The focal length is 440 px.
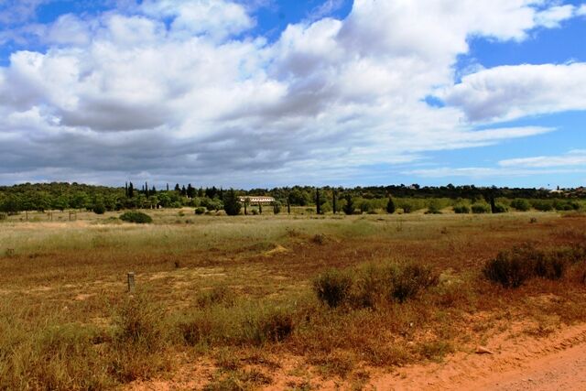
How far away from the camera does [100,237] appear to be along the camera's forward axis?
98.9 feet

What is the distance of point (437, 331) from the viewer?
698 cm

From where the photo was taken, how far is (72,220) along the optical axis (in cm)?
5872

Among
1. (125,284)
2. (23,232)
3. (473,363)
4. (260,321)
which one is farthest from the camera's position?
(23,232)

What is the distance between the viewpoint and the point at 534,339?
6723 millimetres

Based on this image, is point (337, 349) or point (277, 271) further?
point (277, 271)

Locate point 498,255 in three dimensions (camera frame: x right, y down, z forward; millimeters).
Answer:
(5009, 1450, 10789)

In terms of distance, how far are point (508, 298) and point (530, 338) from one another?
7.74ft

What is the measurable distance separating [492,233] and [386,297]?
92.7 ft

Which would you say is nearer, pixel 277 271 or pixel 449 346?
pixel 449 346

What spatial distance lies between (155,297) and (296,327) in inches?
298

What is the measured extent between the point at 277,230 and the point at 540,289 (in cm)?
2713

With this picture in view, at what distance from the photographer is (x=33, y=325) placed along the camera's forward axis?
20.9 feet

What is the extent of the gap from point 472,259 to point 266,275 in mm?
8802

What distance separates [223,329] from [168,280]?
1076 centimetres

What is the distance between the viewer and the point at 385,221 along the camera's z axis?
173 feet

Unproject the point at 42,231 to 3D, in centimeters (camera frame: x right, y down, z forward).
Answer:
(-2003, 286, 3541)

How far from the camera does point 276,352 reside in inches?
240

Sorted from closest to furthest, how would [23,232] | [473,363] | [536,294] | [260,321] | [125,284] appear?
[473,363]
[260,321]
[536,294]
[125,284]
[23,232]

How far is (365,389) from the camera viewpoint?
16.4 ft

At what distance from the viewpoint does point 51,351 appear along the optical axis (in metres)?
5.38

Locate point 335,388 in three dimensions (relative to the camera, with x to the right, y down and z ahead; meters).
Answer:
(0.48, 2.19, 5.01)

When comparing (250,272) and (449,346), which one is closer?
(449,346)
